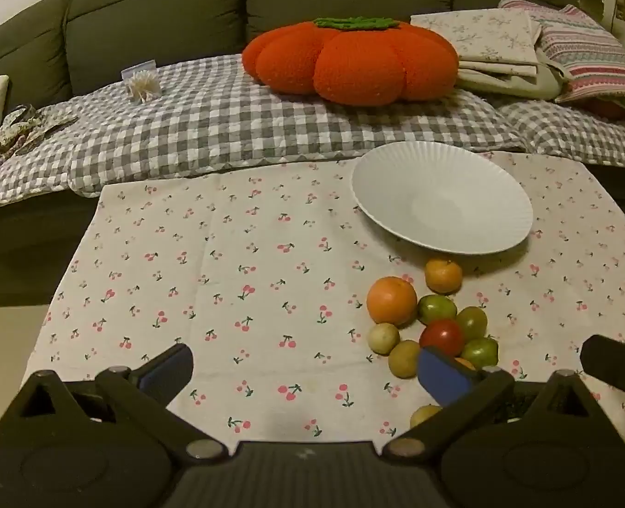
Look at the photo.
In terms of distance to the camera, which is greater: the surface at 449,434 or the surface at 557,87?

the surface at 557,87

What's the depth to the surface at 82,158?

~439 mm

What is the direct line distance between the surface at 82,158 and the surface at 154,198?

~163 mm

What's the range from the camera to the surface at 154,198?

~434 mm

What distance separates the surface at 102,149 from the camera?

~443 mm

How far back from the lens is the surface at 366,147?

~458 mm

Work out how far the surface at 406,161 is from the surface at 557,87.

~475 mm

Give me the depth of the surface at 406,161.

~420 mm

